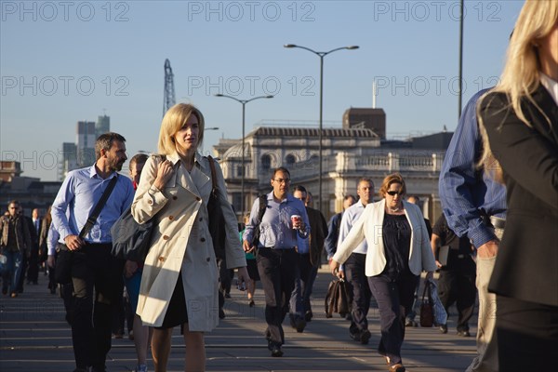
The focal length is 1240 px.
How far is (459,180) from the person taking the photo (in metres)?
6.68

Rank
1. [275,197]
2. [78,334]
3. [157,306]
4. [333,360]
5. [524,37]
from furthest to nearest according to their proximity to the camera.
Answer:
[275,197] > [333,360] > [78,334] > [157,306] > [524,37]

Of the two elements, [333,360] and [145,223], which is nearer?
[145,223]

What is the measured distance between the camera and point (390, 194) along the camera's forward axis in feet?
40.0

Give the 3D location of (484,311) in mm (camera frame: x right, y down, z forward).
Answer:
(1083, 660, 6527)

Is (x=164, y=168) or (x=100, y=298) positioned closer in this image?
(x=164, y=168)

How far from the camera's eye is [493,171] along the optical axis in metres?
5.48

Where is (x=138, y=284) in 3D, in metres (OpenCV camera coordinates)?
(-1.14, 0.79, 9.98)

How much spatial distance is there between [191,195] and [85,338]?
8.85 ft

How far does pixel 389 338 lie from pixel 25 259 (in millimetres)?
15779

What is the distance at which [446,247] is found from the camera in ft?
52.4

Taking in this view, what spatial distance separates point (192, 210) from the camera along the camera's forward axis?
310 inches

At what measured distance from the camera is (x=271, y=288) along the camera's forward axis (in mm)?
13367

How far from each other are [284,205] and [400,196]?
293 centimetres

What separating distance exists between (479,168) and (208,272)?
197 centimetres

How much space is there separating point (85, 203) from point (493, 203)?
4.70m

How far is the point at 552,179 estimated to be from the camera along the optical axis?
389cm

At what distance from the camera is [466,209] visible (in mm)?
6621

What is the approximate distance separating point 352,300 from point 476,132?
8897 mm

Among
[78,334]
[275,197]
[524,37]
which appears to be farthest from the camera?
[275,197]

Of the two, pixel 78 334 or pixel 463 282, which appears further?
pixel 463 282

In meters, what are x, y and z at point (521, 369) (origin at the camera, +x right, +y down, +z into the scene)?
(0.76, 0.58, 3.89)

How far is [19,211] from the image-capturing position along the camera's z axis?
2542cm
